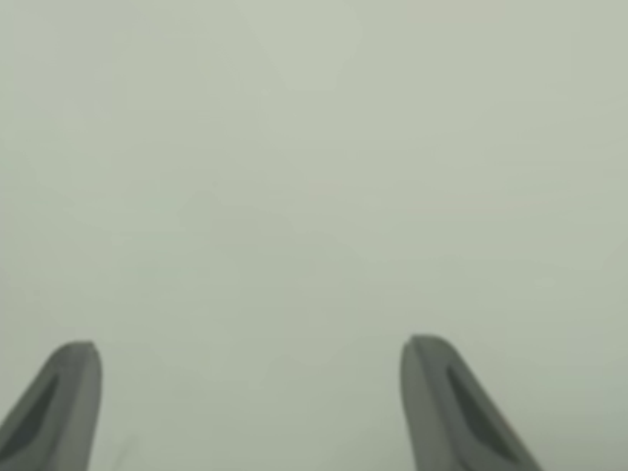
Is pixel x=438, y=108 further back in the scene than pixel x=608, y=454? No
Estimate the distance from the camera to the pale wall seen at x=212, y=95. Reply in plain English. 58.6 centimetres or so.
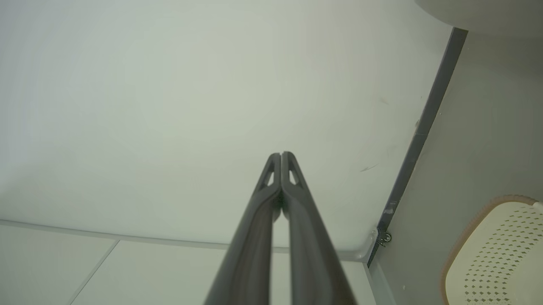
Is the basket seen at x=496, y=253 further back in the scene than pixel x=177, y=171? No
Estimate the distance from the camera to pixel x=466, y=80. Reply in plain English. 59.9 centimetres or so.
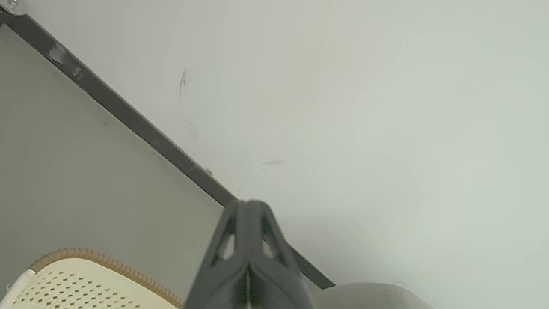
Is pixel x=190, y=197 further back in the scene than pixel x=16, y=142? Yes
Estimate the distance from the camera to pixel x=213, y=126. Reply in plain English. 82.3 centimetres or so.
